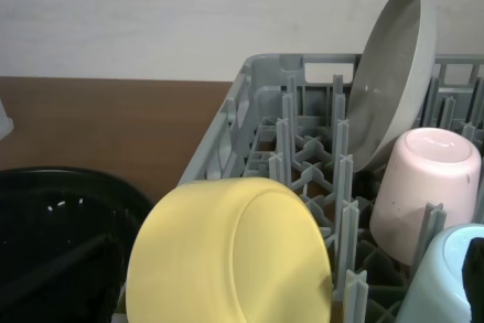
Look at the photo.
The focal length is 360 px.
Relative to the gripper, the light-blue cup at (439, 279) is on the right.
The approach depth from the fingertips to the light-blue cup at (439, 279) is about 5 cm.
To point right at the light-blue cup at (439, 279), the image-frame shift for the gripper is down.
